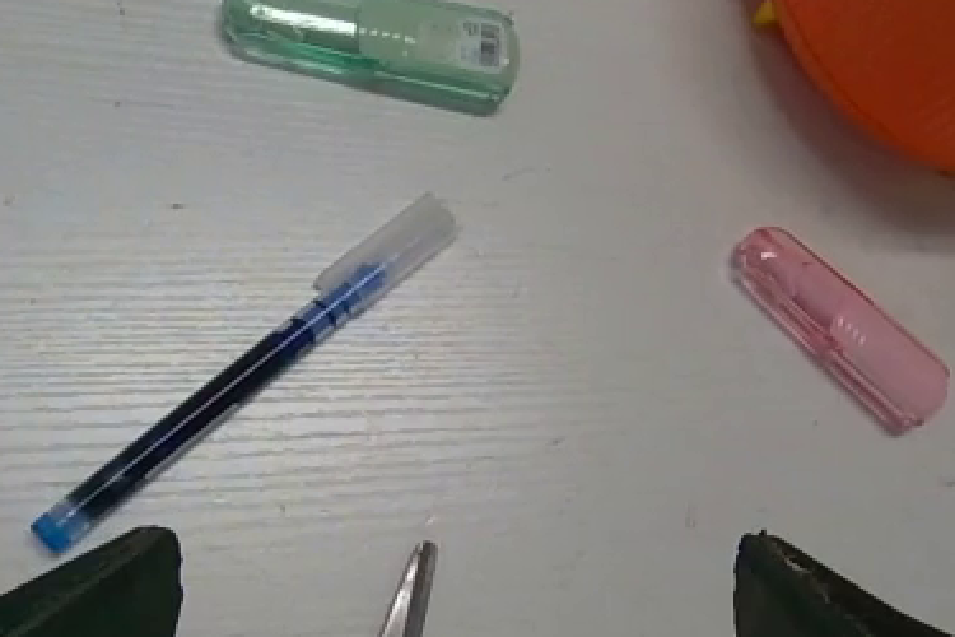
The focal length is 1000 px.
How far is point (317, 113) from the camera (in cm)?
28.5
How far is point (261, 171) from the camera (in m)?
0.28
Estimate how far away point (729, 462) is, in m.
0.31
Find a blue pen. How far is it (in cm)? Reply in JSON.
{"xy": [424, 228], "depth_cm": 28.7}
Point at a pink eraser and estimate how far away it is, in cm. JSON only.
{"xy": [872, 355], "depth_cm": 32.5}
